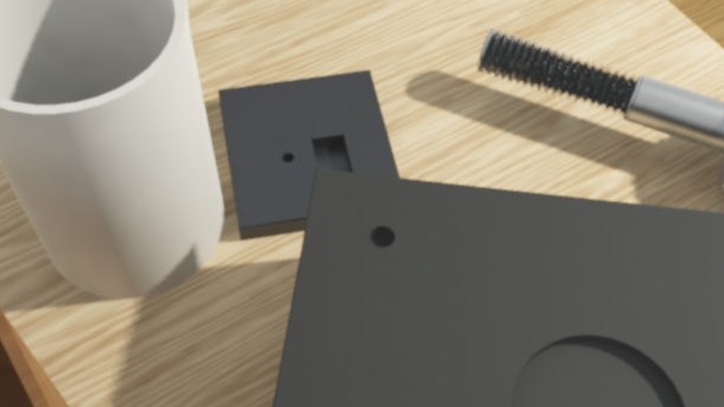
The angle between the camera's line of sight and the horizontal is 55 degrees.
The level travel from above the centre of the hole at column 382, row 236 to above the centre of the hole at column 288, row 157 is 7.7 centimetres.
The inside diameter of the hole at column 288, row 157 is 0.5 centimetres.
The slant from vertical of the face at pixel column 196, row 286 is 90 degrees.
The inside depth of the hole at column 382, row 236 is 0.5 centimetres.
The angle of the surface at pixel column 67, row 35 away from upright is 0 degrees.
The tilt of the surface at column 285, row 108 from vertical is 90 degrees.
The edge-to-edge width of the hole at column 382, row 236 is 0.8 centimetres.
